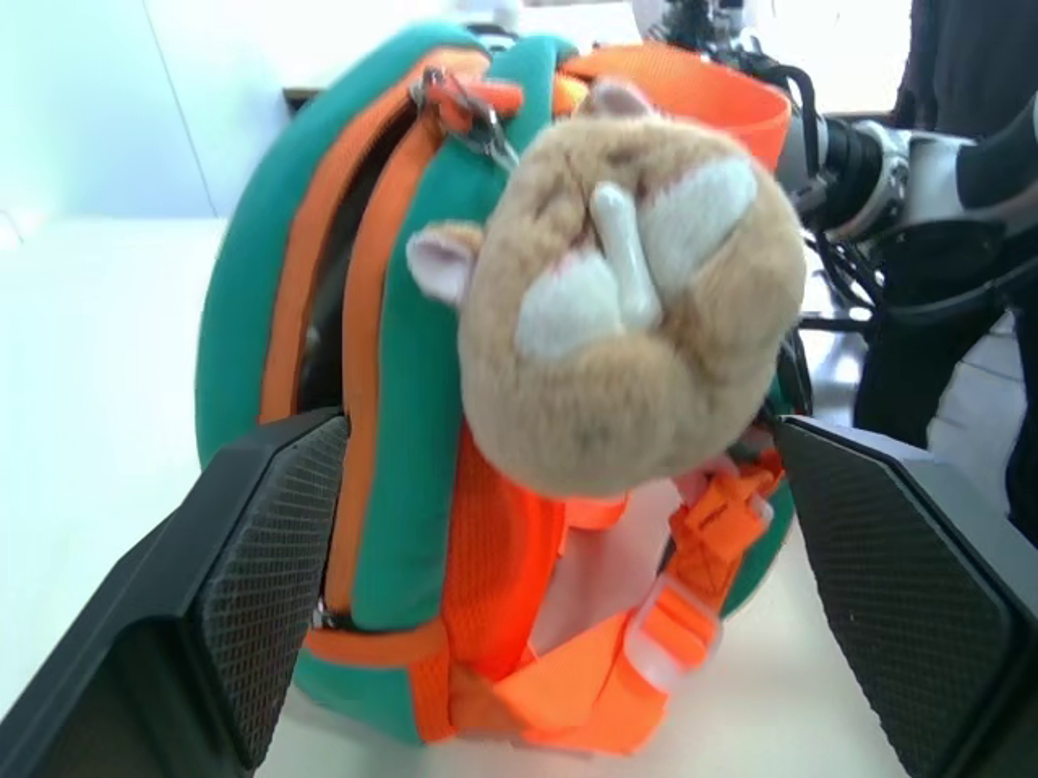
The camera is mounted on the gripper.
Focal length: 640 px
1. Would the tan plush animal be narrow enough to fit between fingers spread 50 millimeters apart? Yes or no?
no
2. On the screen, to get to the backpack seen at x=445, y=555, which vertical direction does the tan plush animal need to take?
down
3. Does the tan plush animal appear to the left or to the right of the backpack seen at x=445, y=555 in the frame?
right
